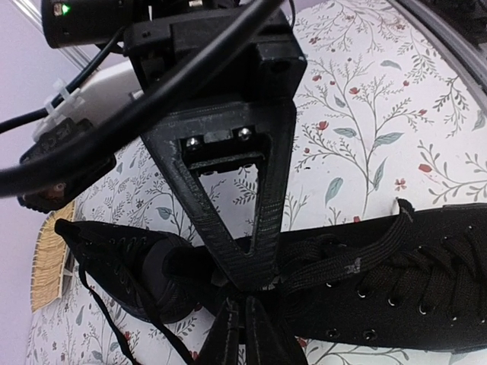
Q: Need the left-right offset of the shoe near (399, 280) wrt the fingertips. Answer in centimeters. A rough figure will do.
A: 7 cm right
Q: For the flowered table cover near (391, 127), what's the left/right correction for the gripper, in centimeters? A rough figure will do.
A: 13 cm right
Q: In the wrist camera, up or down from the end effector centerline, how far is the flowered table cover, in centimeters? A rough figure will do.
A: 4 cm up
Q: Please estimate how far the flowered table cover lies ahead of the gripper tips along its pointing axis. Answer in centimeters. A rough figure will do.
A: 14 cm
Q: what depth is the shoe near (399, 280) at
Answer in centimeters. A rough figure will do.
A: 10 cm
